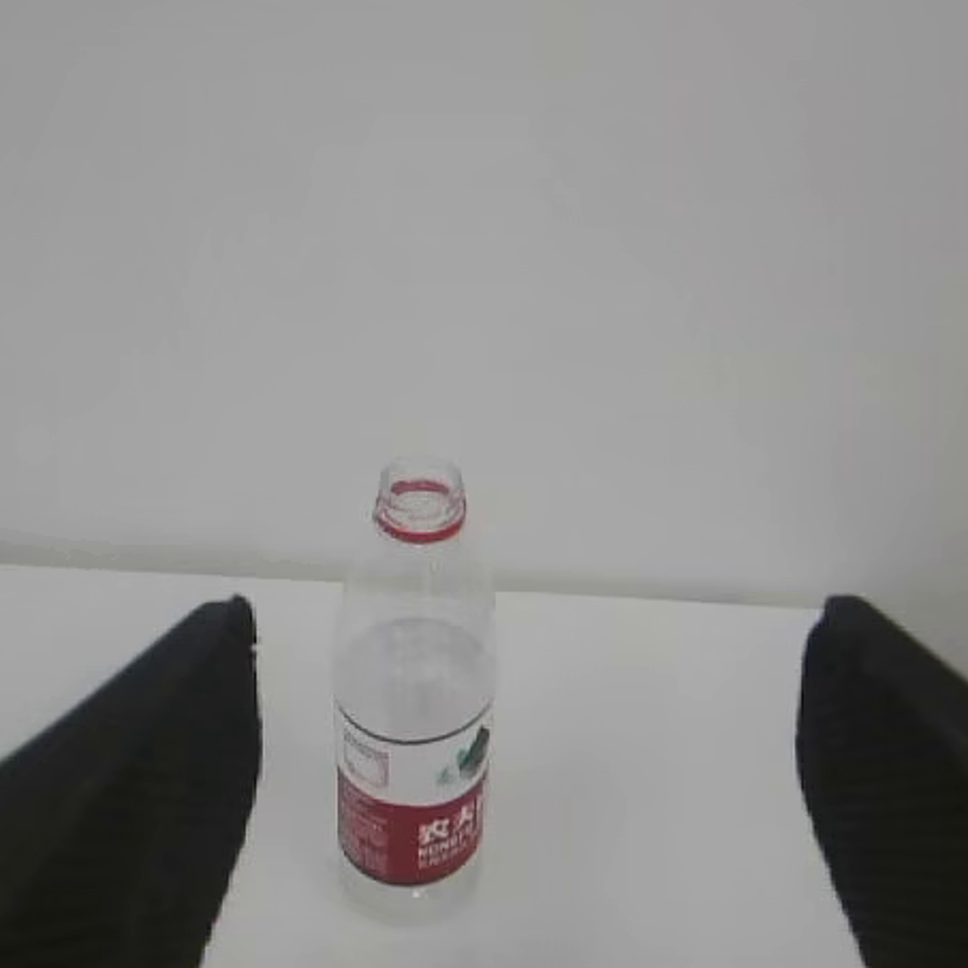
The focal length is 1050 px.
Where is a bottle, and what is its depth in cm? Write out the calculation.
Pixel: (417, 691)
Opposite edges: (334, 688), (494, 688)
Apparent size = 494 − 334 = 160 px
Real size ≈ 6.0 cm
Depth = focal length × real size / apparent size = 1050 × 6.0 / 160 = 39.4 cm
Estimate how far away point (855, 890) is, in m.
0.101
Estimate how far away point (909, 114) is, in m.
0.497
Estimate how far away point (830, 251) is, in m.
0.536
